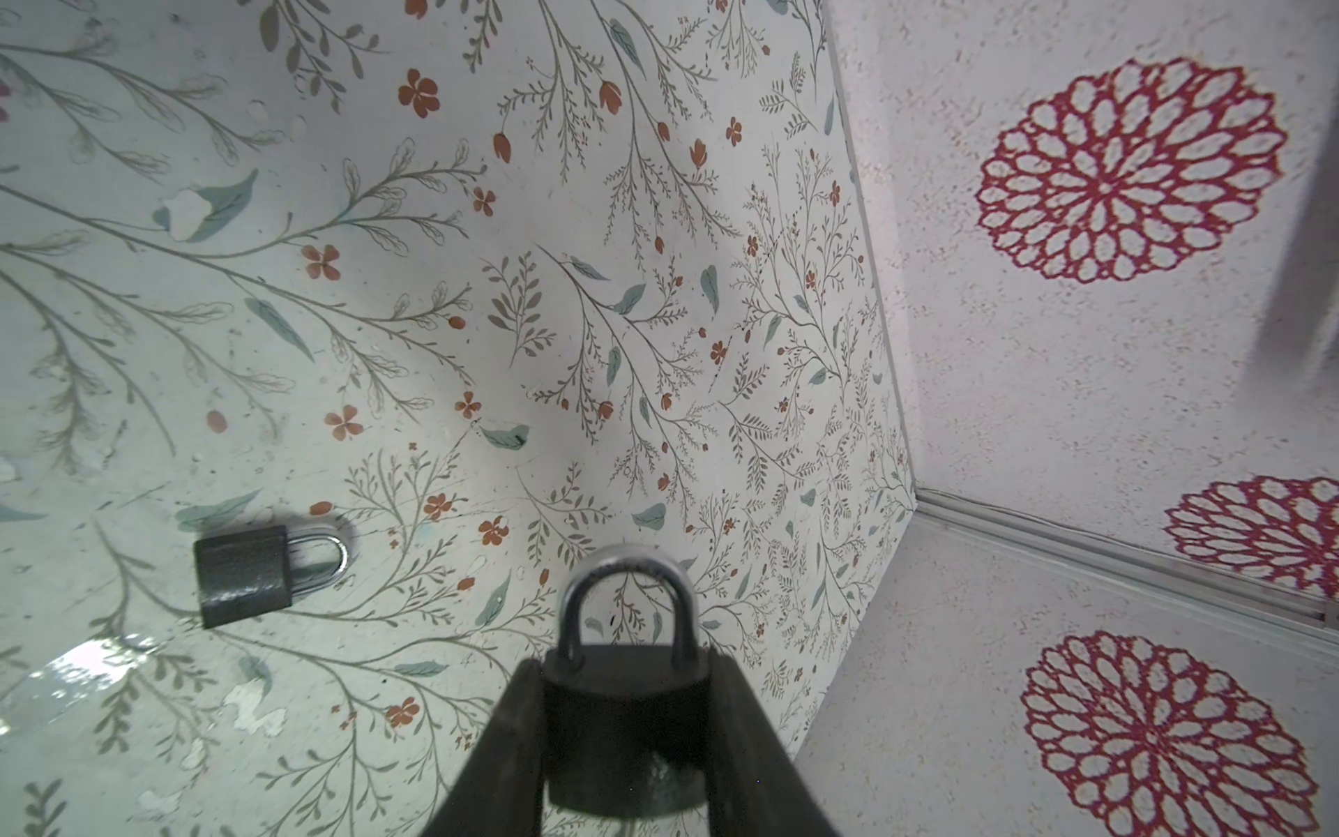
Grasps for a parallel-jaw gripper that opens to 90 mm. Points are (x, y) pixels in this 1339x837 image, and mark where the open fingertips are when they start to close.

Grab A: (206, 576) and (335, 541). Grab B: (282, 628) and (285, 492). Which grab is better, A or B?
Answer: B

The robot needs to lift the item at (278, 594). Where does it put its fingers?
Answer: [[271, 497], [281, 626]]

